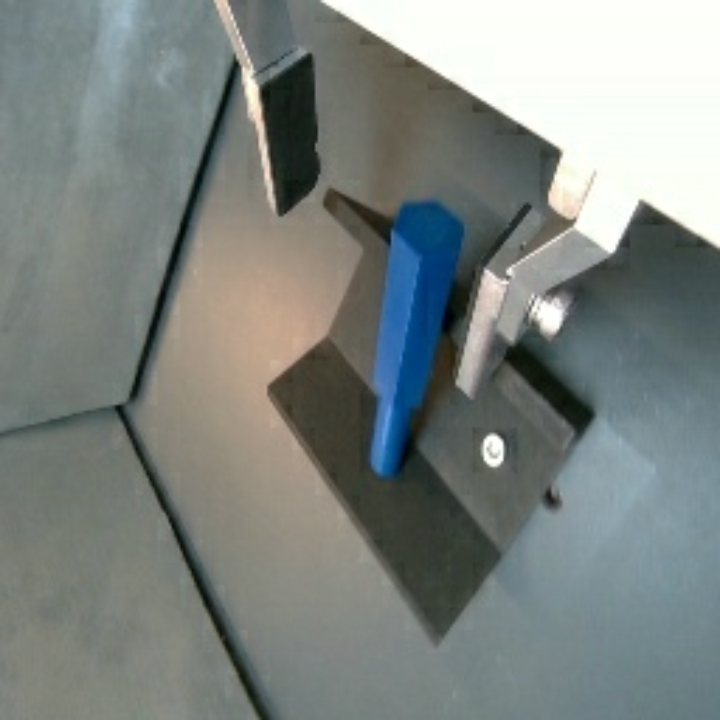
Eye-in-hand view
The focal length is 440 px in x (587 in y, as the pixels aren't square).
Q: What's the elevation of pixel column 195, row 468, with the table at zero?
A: Approximately 0.000 m.
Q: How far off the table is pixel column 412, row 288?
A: Approximately 0.080 m.
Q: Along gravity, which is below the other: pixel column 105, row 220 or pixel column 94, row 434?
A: Pixel column 94, row 434.
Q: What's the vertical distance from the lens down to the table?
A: Approximately 0.197 m.
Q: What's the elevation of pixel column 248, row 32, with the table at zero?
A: Approximately 0.108 m.
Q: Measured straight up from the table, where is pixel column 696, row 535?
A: Approximately 0.000 m.
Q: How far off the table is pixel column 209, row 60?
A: Approximately 0.017 m.
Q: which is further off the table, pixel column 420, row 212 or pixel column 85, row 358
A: Pixel column 420, row 212.
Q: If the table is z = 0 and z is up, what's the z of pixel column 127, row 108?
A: Approximately 0.044 m.
